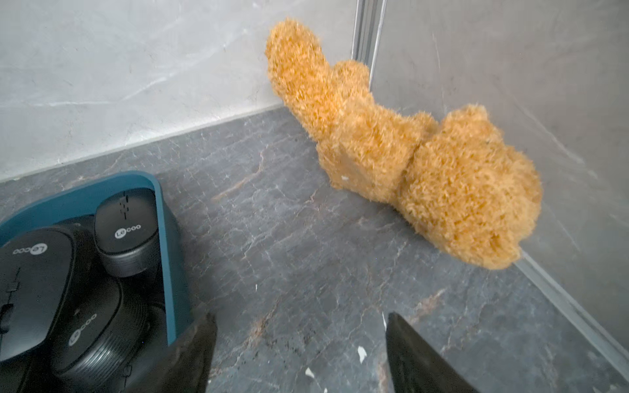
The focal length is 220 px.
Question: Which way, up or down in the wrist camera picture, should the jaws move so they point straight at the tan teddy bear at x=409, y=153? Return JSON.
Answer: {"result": "up"}

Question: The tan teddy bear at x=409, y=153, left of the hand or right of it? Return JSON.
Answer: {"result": "right"}

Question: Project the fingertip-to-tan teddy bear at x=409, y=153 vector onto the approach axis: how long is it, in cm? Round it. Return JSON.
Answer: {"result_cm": 14}

